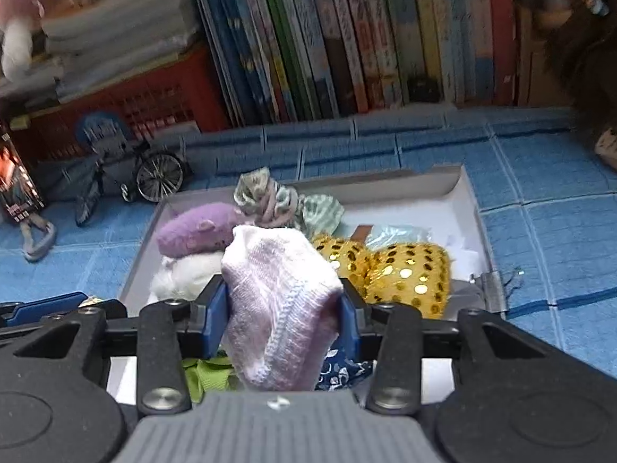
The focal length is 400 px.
If someone wrongly assumed the pale pink knitted sock at pixel (x=283, y=288) and the purple plush were equally far from the camera, would they overestimate or underestimate how big the purple plush is compared with the pale pink knitted sock at pixel (x=283, y=288)?
Answer: underestimate
If the robot shifts sideways to the camera's right, does it go toward or away from the purple plush?
Answer: away from
